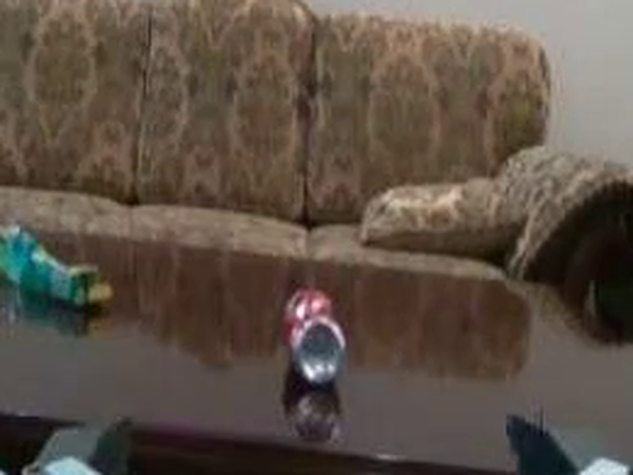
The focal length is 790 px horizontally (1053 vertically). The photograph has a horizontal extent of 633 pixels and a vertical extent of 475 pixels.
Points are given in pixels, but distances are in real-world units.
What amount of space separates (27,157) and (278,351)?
1.766m

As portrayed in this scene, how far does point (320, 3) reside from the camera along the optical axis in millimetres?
2812

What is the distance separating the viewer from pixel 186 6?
8.381 ft

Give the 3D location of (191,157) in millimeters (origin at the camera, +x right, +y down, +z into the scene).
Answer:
(-402, -198, 2500)

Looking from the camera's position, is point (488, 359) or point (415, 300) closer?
point (488, 359)

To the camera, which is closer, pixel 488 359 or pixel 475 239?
pixel 488 359

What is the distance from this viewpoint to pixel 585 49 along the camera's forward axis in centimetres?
283.3

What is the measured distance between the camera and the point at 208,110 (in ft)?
8.250

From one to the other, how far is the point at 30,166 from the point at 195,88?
1.841 ft

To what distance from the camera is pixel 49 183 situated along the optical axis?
2.475 m

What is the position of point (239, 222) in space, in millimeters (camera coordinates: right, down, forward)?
(-224, -37, 2283)

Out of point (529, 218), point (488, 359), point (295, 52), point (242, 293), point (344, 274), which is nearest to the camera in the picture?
point (488, 359)

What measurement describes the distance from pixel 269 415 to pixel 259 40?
1.866 m

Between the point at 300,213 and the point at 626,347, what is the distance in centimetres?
140.8

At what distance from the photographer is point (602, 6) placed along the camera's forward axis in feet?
9.250

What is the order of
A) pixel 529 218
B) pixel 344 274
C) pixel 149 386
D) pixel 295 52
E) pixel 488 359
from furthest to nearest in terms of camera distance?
pixel 295 52 > pixel 529 218 > pixel 344 274 > pixel 488 359 > pixel 149 386

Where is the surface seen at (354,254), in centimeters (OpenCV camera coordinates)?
(9.2, 2.7, 197.3)

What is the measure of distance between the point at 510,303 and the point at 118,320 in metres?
0.703

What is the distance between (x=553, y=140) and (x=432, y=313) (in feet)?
5.732

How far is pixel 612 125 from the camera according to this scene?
2860 mm

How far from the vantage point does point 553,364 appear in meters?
1.085

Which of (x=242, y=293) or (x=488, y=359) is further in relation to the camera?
(x=242, y=293)

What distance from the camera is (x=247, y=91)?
99.32 inches
